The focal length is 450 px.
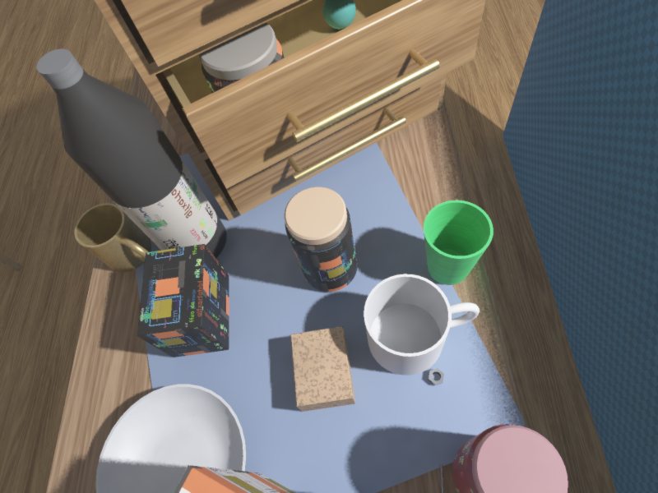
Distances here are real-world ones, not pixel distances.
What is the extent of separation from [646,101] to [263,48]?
2.280 ft

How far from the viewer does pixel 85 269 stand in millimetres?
1492

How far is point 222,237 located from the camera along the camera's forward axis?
626 mm

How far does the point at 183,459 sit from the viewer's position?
0.506 m

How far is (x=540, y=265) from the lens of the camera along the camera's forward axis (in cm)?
130.7

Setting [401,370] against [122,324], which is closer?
[401,370]

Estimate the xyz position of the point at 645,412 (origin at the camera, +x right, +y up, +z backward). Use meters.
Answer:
(0.618, -0.325, -0.884)

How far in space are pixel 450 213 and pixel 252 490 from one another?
350 mm

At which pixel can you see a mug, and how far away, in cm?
[410,323], 54.7 cm

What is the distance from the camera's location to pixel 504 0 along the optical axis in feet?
6.105

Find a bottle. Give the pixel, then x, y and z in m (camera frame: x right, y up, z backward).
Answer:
[130, 157], at (-0.189, 0.085, -0.429)

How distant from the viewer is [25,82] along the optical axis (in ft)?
6.539

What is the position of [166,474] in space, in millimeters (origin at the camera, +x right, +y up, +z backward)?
(-180, -253, -501)

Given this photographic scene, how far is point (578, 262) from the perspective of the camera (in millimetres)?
1092

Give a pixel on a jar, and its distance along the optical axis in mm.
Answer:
(322, 237), 462 mm

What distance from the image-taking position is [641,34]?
0.769m

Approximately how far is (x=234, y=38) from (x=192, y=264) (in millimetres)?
247

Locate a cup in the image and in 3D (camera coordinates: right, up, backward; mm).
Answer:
(455, 238), at (158, 10, -566)

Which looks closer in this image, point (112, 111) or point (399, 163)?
point (112, 111)

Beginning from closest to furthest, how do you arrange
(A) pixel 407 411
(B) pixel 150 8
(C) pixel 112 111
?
(B) pixel 150 8
(C) pixel 112 111
(A) pixel 407 411

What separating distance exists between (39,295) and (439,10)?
1.512 m
